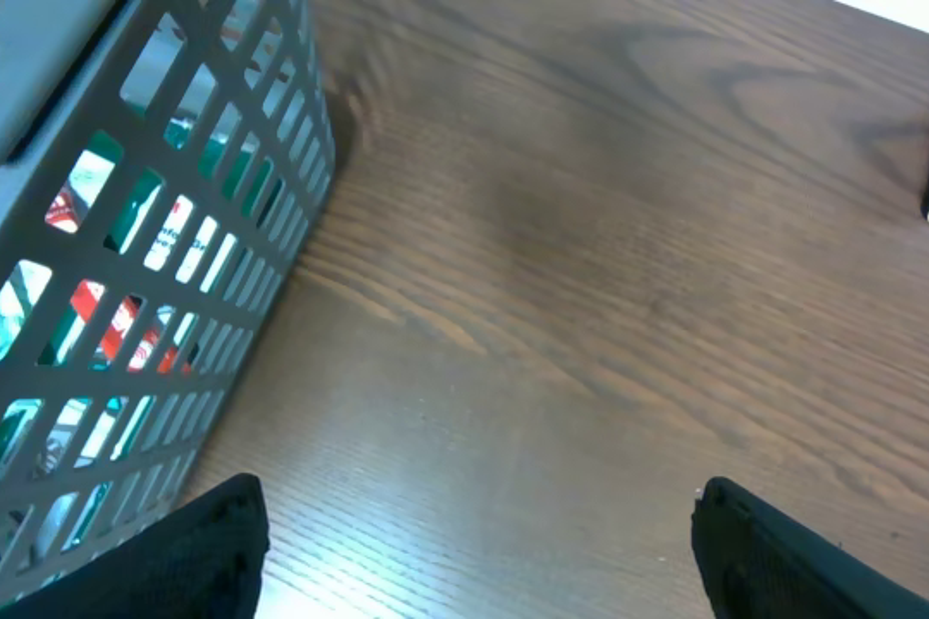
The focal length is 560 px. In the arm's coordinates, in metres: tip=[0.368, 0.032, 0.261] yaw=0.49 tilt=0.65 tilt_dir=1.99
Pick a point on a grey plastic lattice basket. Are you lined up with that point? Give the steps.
Grey plastic lattice basket: at (112, 246)
Spot straight below the gripper: (451, 443)
Error right in the image ≈ -0.106 m
Error up in the image ≈ 0.065 m
Image right, in the arm's axes = (cos(yaw), sin(yaw)) = (cos(0.49), sin(0.49)) = (0.882, 0.471)
Image up, in the arm's axes = (-sin(yaw), cos(yaw)) = (-0.471, 0.882)
Move = error right × image right + error up × image up = -0.106 × (0.882, 0.471) + 0.065 × (-0.471, 0.882) = (-0.124, 0.007) m
Goal = tip + move = (0.368, 0.032) + (-0.124, 0.007) = (0.244, 0.039) m
Distance to move = √((-0.124)² + 0.007²) = 0.124 m
Lined up (within 0.02 m)? 0.124 ≥ 0.02, so no
